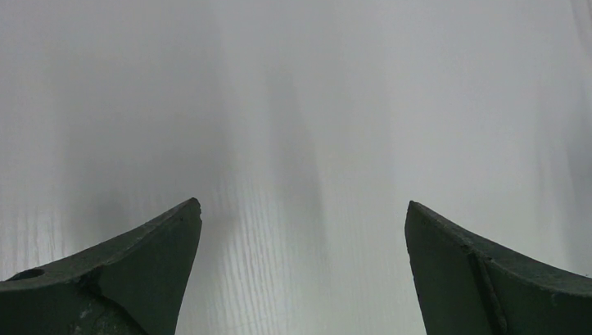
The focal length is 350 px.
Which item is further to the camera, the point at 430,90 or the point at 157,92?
the point at 430,90

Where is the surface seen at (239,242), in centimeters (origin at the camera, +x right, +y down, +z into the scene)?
(-3.6, 4.9, 22.8)

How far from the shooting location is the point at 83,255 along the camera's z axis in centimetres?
8.9

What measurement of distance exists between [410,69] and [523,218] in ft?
0.67

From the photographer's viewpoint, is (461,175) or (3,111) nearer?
(3,111)

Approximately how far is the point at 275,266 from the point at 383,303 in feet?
0.32

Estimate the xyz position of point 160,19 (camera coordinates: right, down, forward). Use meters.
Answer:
(-0.086, -0.094, 0.224)

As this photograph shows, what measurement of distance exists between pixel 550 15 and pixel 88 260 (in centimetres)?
57.2

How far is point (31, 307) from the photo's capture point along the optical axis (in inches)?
2.25

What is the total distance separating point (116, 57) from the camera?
0.21 meters

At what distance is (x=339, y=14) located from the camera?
0.948 ft

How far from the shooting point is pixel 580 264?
40.6 centimetres

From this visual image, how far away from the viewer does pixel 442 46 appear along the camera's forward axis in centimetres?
34.3

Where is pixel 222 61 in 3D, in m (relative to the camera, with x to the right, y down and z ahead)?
(-0.049, -0.071, 0.239)

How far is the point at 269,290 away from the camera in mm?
233

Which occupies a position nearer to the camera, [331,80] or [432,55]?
[331,80]

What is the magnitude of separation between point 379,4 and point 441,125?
124mm

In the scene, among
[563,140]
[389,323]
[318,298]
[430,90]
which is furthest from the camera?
[563,140]

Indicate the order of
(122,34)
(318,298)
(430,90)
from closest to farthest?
1. (122,34)
2. (318,298)
3. (430,90)

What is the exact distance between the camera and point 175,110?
22.2 cm

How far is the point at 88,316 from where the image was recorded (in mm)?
72

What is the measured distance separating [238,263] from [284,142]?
87mm

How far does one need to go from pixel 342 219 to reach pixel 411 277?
0.270 ft
